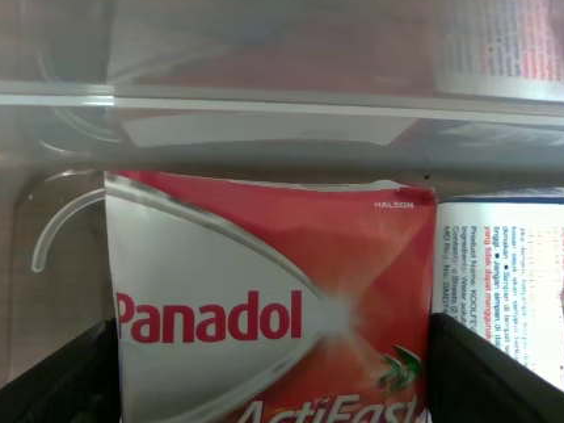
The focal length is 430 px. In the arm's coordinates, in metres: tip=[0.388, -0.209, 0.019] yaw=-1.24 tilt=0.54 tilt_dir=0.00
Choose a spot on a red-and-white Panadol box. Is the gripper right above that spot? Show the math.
Red-and-white Panadol box: at (272, 272)
Spot straight below the gripper: (263, 338)
Error right in the image ≈ -0.001 m
Error up in the image ≈ 0.017 m
Image right, in the arm's axes = (cos(yaw), sin(yaw)) = (cos(-1.24), sin(-1.24)) = (0.325, -0.946)
Image up, in the arm's axes = (-sin(yaw), cos(yaw)) = (0.946, 0.325)
Move = error right × image right + error up × image up = -0.001 × (0.325, -0.946) + 0.017 × (0.946, 0.325) = (0.016, 0.006) m
New position = tip + move = (0.388, -0.209) + (0.016, 0.006) = (0.404, -0.203) m
Length of the move = √(0.016² + 0.006²) = 0.017 m
Lined up (within 0.02 m)? 0.017 < 0.02, so yes
